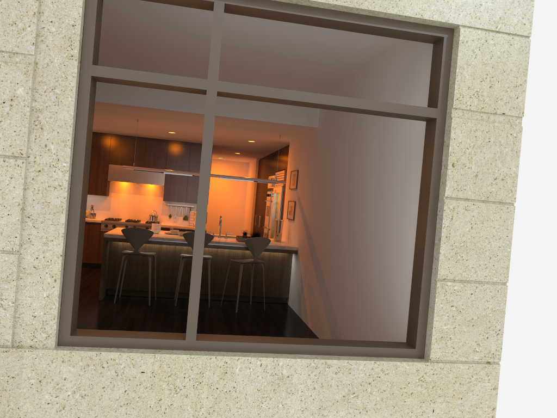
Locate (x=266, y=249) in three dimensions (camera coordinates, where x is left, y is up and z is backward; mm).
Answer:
(169, -578, -6974)

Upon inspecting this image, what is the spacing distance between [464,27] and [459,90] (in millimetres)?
413

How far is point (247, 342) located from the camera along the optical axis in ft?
9.97

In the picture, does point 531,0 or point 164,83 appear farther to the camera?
point 531,0

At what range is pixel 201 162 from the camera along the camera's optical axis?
9.68ft

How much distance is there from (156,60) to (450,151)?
3.57 m

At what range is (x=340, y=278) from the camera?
16.6ft

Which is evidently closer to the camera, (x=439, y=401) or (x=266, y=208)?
(x=439, y=401)

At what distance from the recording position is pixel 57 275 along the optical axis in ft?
9.14

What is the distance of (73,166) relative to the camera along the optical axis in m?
2.83

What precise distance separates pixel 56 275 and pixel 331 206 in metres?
3.41

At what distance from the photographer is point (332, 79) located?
554cm

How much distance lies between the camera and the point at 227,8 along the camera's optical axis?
119 inches

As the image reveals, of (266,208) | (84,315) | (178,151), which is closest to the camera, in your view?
(84,315)

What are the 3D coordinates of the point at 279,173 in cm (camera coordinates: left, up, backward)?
(-2, 68, -926)

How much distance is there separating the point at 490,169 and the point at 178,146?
7337mm

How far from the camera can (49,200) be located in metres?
2.77

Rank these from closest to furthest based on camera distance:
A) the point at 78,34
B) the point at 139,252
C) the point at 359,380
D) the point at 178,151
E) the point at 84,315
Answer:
the point at 78,34
the point at 359,380
the point at 84,315
the point at 139,252
the point at 178,151

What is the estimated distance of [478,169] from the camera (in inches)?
125

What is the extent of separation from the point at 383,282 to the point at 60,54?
2.86 metres

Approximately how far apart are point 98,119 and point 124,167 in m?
1.07

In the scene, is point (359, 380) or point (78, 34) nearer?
point (78, 34)

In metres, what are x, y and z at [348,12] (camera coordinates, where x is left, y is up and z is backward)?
(-0.45, 1.25, -3.07)
